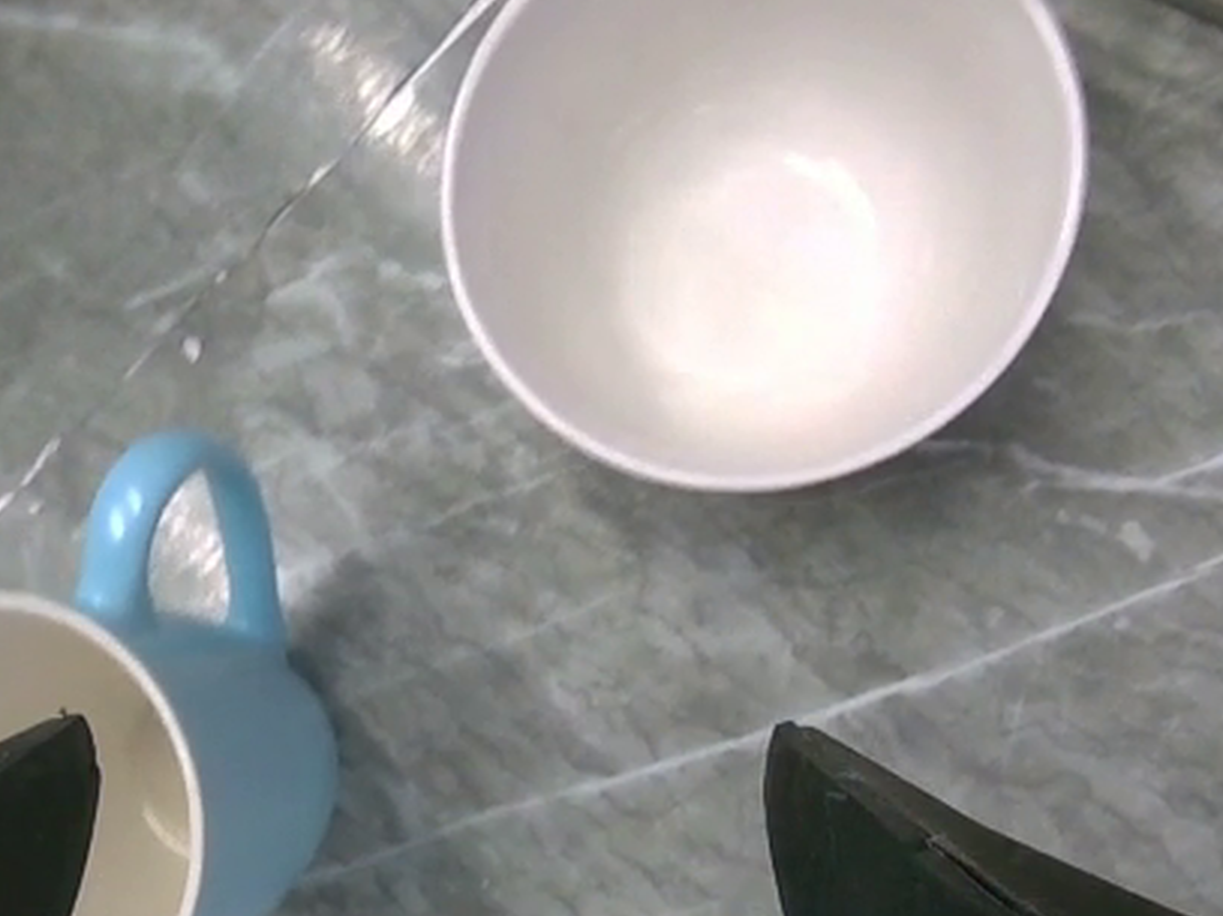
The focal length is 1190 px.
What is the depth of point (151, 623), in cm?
21.8
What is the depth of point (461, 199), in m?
0.23
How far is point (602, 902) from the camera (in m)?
0.28
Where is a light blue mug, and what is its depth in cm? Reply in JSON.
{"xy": [211, 731], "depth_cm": 21.0}
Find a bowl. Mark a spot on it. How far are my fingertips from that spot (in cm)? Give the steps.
Where the fingertips would meet: at (421, 754), depth ~ 14.9 cm
Bowl: at (764, 154), depth ~ 26.1 cm
Forward = object depth - fingertip depth = 26.1 - 14.9 = 11.2 cm
Right of the fingertips ~ 7.2 cm
Down from the fingertips ~ -11.9 cm
Distance = sqrt(forward**2 + right**2 + down**2) = sqrt(11.2**2 + 7.2**2 + (-11.9)**2) = 17.9 cm
